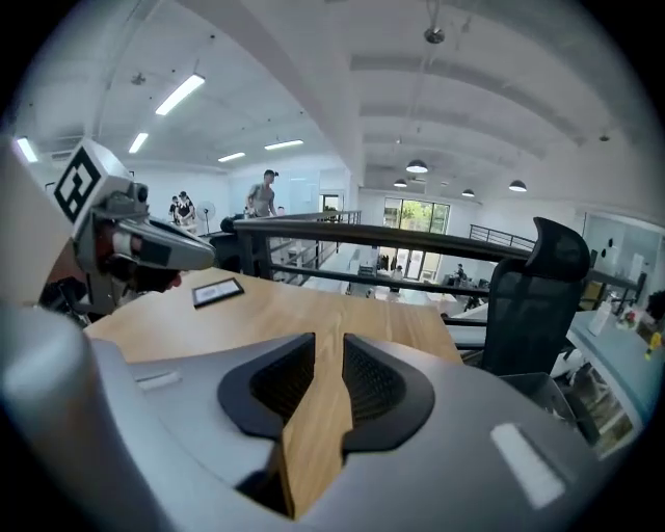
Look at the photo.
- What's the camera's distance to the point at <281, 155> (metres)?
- Close to 4.80 metres.
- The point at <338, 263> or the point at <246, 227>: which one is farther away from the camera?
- It would be the point at <338, 263>.
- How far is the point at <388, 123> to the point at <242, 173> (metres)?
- Best guess: 5.61 metres.
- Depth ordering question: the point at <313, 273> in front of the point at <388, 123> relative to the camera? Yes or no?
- yes
